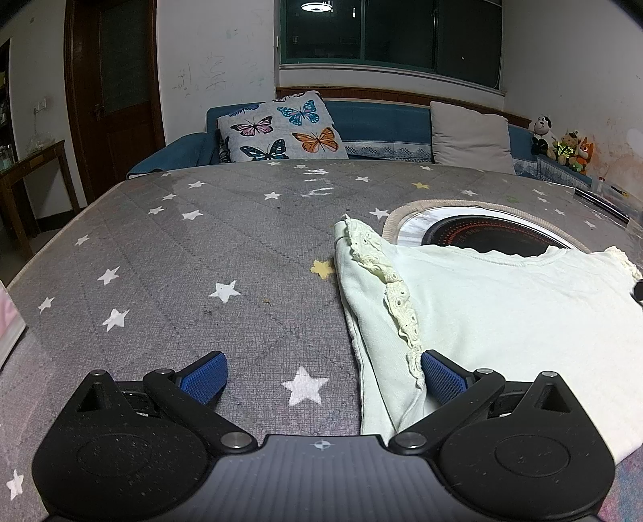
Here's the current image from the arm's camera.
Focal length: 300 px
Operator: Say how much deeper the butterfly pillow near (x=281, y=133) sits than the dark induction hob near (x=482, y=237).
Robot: Close to 108.8 cm.
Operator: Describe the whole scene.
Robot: A black two-fingered gripper with blue pads is at a round table with a star-patterned grey cover, where a pale garment with lacy trim is spread out. A round black panel is set into the middle of the table. Behind it are a blue sofa with cushions and soft toys, a dark window and a wooden door.
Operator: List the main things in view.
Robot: pale garment, star-patterned table cover, round black panel, blue sofa, cushions, soft toys, window, door, gripper
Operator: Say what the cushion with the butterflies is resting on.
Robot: the blue sofa
